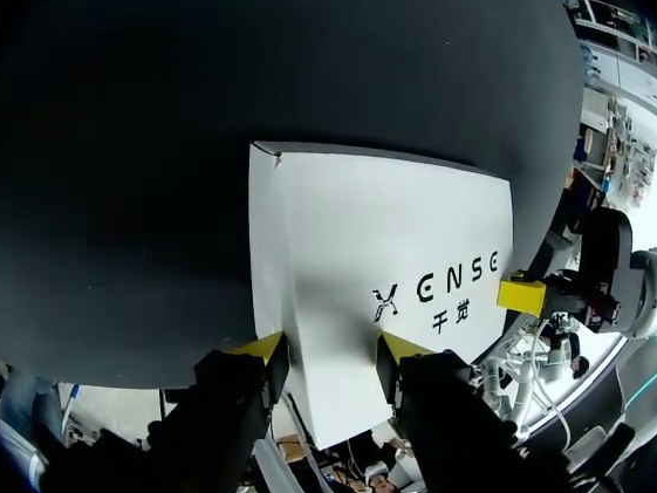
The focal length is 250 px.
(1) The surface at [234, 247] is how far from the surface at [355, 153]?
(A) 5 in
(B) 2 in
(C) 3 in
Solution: C
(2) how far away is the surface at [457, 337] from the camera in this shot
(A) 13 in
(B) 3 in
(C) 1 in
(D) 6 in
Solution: D
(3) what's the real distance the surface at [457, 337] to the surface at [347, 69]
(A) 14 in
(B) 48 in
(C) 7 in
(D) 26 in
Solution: C
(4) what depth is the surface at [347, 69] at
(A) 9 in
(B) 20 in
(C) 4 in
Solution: C
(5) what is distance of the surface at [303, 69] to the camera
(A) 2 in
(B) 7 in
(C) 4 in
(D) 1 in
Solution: C
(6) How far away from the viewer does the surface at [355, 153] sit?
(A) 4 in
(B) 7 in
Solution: A
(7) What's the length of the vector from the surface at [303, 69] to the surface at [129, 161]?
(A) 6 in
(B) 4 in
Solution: B
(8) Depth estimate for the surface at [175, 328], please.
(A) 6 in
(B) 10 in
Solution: A
